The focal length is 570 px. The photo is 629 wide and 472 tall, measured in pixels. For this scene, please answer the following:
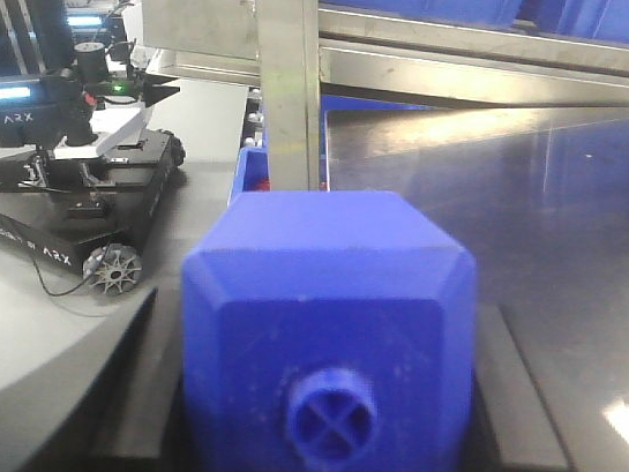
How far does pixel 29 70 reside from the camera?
4.200 ft

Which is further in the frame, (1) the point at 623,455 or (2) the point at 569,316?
(2) the point at 569,316

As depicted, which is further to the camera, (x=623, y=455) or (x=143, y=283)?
(x=143, y=283)

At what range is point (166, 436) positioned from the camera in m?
0.08

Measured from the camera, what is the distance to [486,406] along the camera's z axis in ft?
0.26

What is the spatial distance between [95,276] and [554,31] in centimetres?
121.9

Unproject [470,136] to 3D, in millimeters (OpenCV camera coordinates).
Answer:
(162, -104, 591)

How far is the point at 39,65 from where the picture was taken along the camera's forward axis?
1.26 metres

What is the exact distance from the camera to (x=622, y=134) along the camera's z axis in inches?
23.40

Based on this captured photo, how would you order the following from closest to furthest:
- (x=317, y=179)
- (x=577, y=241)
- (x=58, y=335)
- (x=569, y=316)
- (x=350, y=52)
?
(x=569, y=316) → (x=577, y=241) → (x=350, y=52) → (x=317, y=179) → (x=58, y=335)

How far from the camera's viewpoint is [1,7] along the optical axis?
1.20m

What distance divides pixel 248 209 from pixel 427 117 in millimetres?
558

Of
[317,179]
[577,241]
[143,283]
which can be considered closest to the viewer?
[577,241]

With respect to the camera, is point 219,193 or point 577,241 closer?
point 577,241

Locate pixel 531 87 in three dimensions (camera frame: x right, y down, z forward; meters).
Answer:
(0.245, -0.169, 0.641)

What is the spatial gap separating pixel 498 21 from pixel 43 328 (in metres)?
1.26

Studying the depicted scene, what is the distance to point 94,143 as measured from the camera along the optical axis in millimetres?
1324

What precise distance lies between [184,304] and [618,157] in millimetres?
576

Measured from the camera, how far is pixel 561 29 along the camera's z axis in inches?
26.98

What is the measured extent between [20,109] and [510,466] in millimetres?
1374

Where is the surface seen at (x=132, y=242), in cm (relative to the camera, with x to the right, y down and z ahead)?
(-49.3, 1.8, 154.8)

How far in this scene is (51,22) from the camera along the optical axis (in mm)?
1230

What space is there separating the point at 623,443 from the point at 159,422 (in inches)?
2.32
